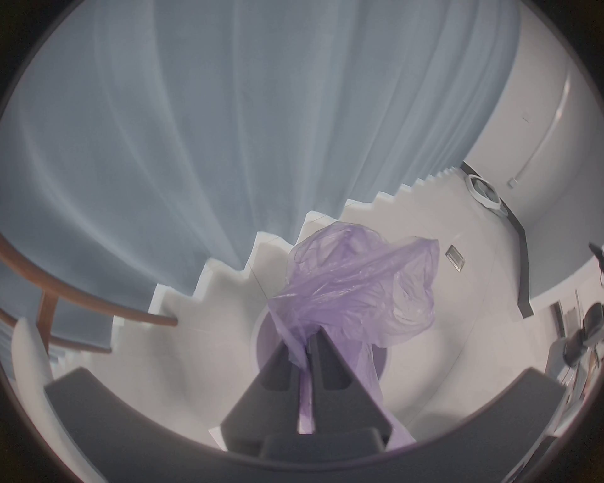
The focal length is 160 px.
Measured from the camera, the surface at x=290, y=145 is 272 millimetres away.
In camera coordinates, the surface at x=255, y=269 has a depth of 518 millimetres.
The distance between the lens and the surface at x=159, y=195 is 255 millimetres.
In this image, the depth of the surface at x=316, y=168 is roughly 417 millimetres.
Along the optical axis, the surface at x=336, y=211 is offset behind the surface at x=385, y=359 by 366 millimetres.
